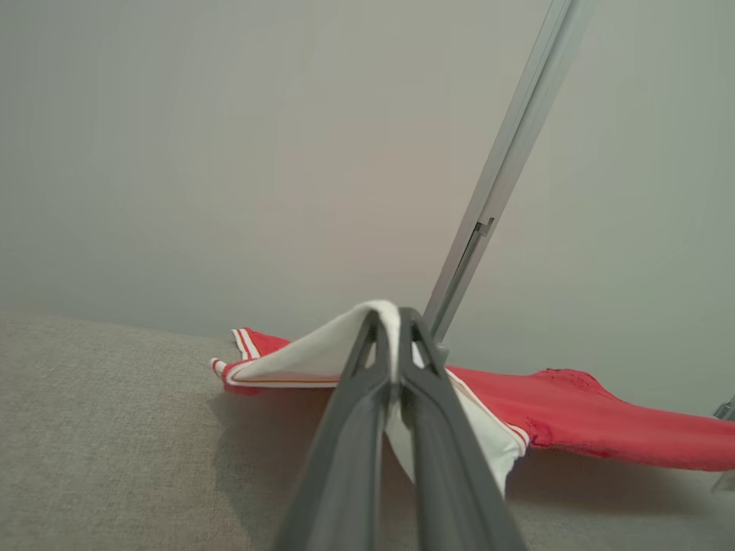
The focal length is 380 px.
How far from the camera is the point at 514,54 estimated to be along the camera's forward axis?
502mm

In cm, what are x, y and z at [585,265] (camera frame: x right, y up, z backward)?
(41.6, 1.8, -69.1)

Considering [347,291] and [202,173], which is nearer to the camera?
[202,173]

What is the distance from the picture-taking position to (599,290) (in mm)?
723

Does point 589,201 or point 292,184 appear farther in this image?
point 589,201

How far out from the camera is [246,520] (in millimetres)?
202

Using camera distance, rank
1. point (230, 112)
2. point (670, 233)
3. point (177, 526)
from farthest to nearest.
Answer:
point (670, 233) > point (230, 112) > point (177, 526)

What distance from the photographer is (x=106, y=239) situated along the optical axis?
0.513 meters

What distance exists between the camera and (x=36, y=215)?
48.4cm

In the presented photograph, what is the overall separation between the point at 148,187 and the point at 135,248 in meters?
0.087

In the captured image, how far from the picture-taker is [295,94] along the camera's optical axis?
1.575 ft

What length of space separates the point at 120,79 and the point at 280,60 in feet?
0.593

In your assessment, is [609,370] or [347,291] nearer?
[347,291]

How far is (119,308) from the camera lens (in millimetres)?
556

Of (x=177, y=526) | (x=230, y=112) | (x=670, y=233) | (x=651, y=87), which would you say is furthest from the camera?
(x=670, y=233)

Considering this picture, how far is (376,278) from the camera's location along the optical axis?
62.0 centimetres

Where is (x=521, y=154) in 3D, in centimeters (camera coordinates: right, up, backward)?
(24.4, 19.2, -57.8)

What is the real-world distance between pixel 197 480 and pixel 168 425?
0.047 metres

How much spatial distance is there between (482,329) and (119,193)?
61.8 centimetres

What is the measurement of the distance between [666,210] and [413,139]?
1.716 ft

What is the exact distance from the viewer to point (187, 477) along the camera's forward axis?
0.217 meters

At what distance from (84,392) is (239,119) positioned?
0.354 m

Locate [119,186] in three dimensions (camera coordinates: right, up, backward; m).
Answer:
(-0.308, 0.112, -0.490)
